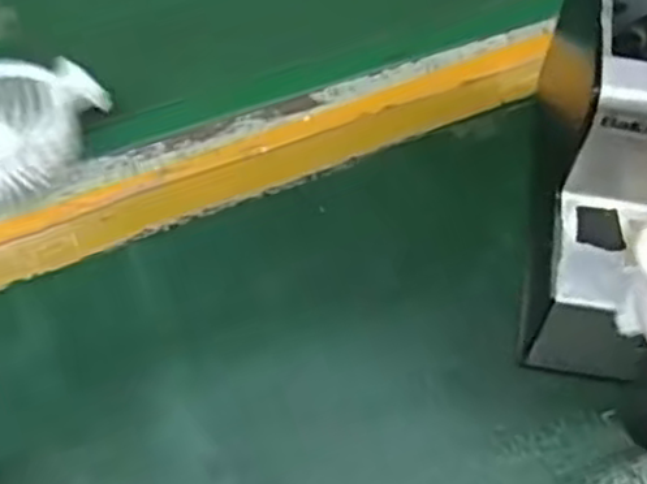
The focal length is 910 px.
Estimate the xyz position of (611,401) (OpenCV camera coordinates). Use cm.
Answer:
(13.8, 7.6, 42.7)

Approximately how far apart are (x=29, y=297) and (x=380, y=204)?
18.4 cm

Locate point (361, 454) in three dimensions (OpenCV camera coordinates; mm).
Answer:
(18, 97, 420)

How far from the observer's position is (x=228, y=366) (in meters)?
0.444

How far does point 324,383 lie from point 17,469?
0.145m

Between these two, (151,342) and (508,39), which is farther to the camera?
(508,39)

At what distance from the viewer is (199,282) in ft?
1.530

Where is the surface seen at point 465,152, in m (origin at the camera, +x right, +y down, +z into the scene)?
(0.082, -0.051, 0.515)

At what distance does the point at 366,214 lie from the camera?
484mm

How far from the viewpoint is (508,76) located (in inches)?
20.96

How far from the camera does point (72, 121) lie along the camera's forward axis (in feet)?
1.632

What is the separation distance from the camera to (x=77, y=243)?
1.583ft

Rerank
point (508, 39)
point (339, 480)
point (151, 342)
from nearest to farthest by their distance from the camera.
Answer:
point (339, 480) → point (151, 342) → point (508, 39)

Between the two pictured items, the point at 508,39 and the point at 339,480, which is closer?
the point at 339,480

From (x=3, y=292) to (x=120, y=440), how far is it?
100mm

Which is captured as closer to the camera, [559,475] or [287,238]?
[559,475]

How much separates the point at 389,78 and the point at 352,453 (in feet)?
0.736

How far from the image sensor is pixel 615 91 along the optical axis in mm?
344

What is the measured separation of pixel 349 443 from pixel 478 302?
0.099 m

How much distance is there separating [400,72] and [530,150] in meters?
0.089

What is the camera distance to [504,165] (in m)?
0.511

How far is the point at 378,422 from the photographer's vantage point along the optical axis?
0.427 metres

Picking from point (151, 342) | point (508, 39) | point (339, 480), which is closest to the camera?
point (339, 480)
